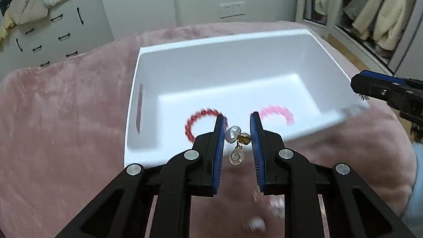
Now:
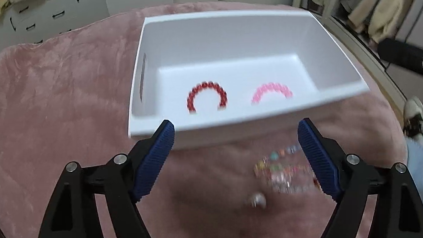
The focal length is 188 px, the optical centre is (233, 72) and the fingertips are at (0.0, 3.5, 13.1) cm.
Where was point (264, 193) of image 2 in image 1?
[262, 218]
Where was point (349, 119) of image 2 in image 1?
[352, 137]
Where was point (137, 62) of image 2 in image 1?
[132, 93]
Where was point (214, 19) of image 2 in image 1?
[210, 45]
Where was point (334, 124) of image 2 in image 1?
[336, 144]
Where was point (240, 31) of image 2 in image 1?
[237, 57]
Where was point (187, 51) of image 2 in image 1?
[184, 79]
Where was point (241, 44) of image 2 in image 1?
[239, 68]
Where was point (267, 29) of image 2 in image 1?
[264, 52]
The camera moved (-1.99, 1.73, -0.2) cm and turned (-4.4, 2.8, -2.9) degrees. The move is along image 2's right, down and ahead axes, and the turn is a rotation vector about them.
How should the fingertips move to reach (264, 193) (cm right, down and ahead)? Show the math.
In image 1: (262, 218)
Lens distortion: large, but it mostly cancels out here
With the camera's turn undone = (262, 218) rotated by (4.4, -2.8, 2.9) degrees = (245, 196)
Shift in x = 245 - 264 = -19 px
Pixels from centre = 245 - 233 = 12 px
Depth = (focal length · move right - pixels from centre · move ahead) / shift = (188 · (-1.99) - 12 · (-0.2)) / (-19) = (-374.12 - (-2.4)) / (-19) = -371.72 / (-19) = 19.6 cm
Right of the camera ≈ 3.7 cm
Down from the camera ≈ 15.0 cm
From the fingertips = (right, down, depth) - fingertips = (3.7, 15.0, 19.6) - (0.0, 3.5, 13.1) = (3.7, 11.5, 6.5) cm
Between the fingers? no
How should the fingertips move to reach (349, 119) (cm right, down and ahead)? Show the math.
In image 1: (352, 137)
Lens distortion: too large to triangulate
Depth ≈ 27.2 cm
Right of the camera ≈ 20.0 cm
Down from the camera ≈ 8.0 cm
From the fingertips = (right, down, depth) - fingertips = (20.0, 8.0, 27.2) - (0.0, 3.5, 13.1) = (20.0, 4.5, 14.1) cm
Between the fingers? no
